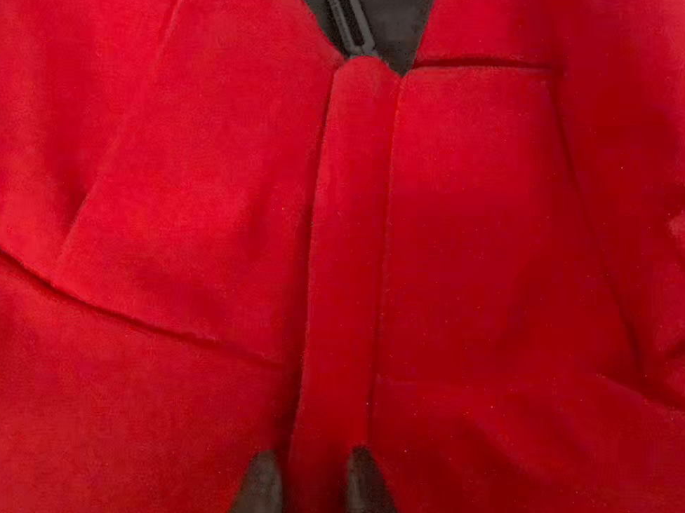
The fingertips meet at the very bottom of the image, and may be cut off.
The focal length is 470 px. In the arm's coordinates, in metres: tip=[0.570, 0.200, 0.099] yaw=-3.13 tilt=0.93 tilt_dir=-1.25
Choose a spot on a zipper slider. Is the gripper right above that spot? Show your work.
Zipper slider: pixel (343, 0)
Where the gripper would land: (333, 485)
Gap right in the image ≈ 0.007 m
Gap up in the image ≈ 0.118 m
Image right, in the arm's axes = (cos(yaw), sin(yaw)) = (cos(-3.13), sin(-3.13)) = (-1.000, -0.012)
Image up, in the arm's axes = (-sin(yaw), cos(yaw)) = (0.012, -1.000)
Move = gap right × image right + gap up × image up = 0.007 × (-1.000, -0.012) + 0.118 × (0.012, -1.000) = (-0.006, -0.118) m
Goal = tip + move = (0.570, 0.200) + (-0.006, -0.118) = (0.564, 0.082) m
Length of the move = √((-0.006)² + (-0.118)²) = 0.118 m
Lined up (within 0.02 m)? 0.118 ≥ 0.02, so no
